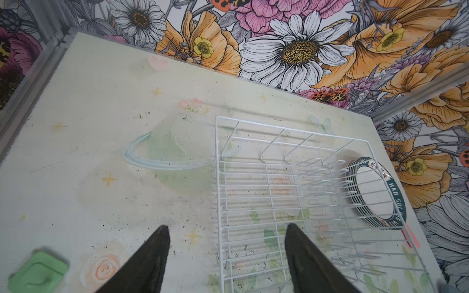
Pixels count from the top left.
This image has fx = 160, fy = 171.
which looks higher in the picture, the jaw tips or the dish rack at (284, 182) the dish rack at (284, 182)
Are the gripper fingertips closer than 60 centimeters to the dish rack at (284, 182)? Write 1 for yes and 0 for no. 1
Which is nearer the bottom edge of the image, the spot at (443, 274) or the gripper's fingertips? the spot at (443, 274)
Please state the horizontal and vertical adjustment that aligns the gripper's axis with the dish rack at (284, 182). right 15.3 centimeters, then down 20.2 centimeters
